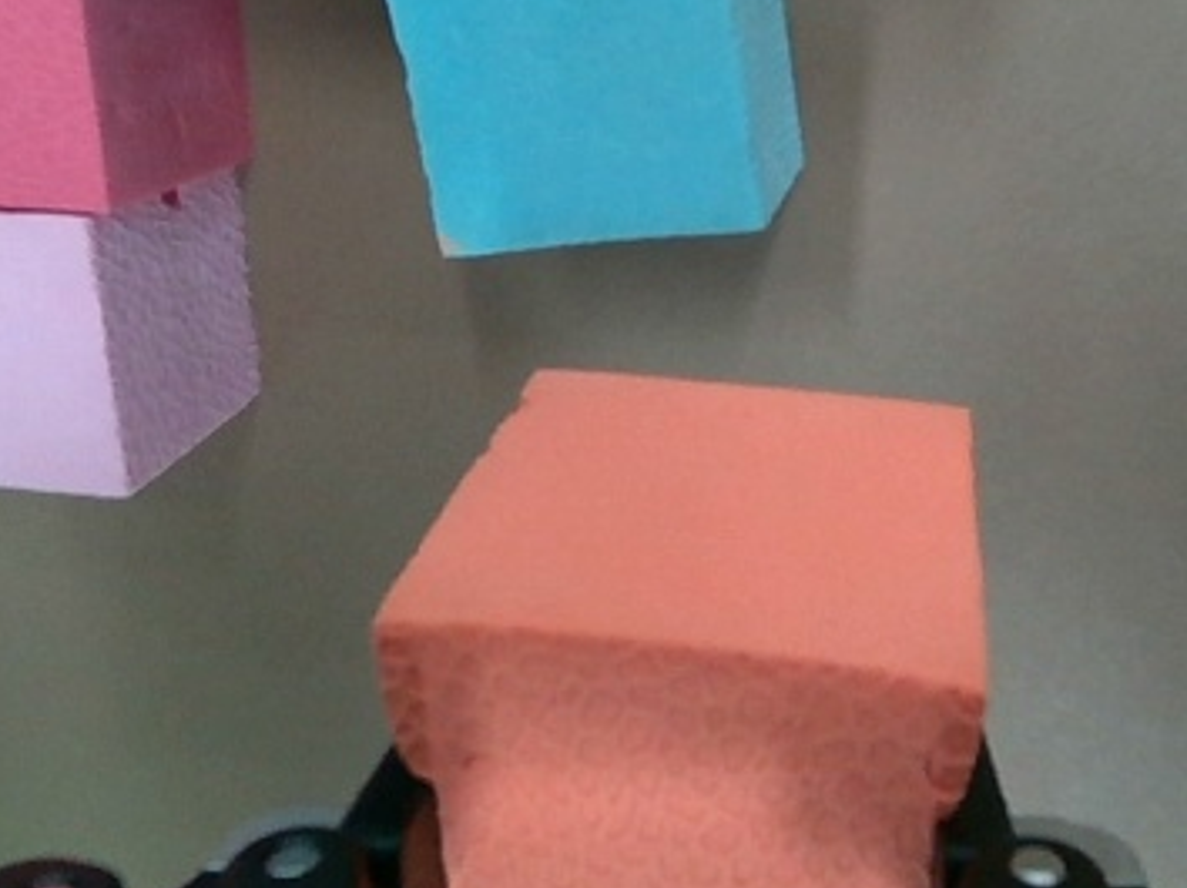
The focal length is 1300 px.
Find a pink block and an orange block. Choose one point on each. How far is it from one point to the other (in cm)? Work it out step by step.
Pink block: pixel (8, 45), depth ~ 23.5 cm
Orange block: pixel (685, 631), depth ~ 12.9 cm
Offset across the image ~ 15.3 cm
Depth offset = 23.5 - 12.9 = 10.6 cm
Distance = sqrt(offset across the image**2 + depth offset**2) = sqrt(15.3**2 + 10.6**2) = 18.6 cm
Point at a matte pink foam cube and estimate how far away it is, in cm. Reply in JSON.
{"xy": [21, 353], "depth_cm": 25.4}
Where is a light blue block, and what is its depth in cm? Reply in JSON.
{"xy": [595, 45], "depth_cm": 22.1}
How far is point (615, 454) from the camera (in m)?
0.165
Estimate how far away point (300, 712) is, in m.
0.344
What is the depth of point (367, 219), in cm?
29.8
